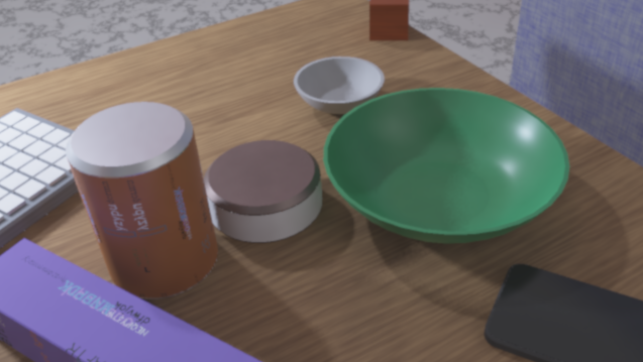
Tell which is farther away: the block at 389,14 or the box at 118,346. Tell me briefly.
I'd go with the block.
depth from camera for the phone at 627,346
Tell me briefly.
I'd estimate 37.8 centimetres.
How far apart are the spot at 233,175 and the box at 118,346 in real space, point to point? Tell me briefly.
Straight line: 15.8 centimetres.
